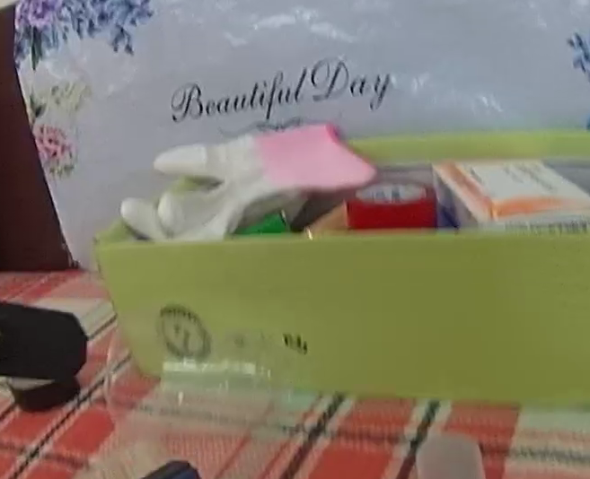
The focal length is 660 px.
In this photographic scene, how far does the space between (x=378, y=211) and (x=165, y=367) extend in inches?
5.99

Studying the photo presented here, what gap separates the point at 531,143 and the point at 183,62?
0.837 feet

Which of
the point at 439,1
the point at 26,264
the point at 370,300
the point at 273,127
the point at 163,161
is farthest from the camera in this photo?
the point at 26,264

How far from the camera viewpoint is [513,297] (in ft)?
0.878

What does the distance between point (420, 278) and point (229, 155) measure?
195mm

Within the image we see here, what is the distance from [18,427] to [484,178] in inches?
12.07

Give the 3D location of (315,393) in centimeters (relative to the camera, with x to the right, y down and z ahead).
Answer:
(1.0, 7.9, 33.8)

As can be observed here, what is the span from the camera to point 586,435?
0.263 m

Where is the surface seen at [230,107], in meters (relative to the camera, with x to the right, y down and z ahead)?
(-0.049, -0.096, 0.481)

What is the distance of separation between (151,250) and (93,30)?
10.00 inches

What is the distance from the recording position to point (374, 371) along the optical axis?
317mm

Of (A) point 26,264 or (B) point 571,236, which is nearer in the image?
(B) point 571,236

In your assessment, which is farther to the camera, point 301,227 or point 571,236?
point 301,227

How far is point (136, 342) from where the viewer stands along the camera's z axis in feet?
1.240

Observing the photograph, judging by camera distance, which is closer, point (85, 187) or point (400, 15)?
point (400, 15)

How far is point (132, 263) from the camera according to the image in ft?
1.153

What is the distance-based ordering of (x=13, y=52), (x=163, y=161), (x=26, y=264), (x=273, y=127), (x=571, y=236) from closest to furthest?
(x=571, y=236)
(x=163, y=161)
(x=273, y=127)
(x=13, y=52)
(x=26, y=264)

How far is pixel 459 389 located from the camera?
0.302 metres

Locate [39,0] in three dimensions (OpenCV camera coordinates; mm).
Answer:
(-226, -208, 525)

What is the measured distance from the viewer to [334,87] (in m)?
0.440

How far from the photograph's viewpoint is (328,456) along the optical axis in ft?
0.956

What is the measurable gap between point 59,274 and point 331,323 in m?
0.374

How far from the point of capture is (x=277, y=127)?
0.473m
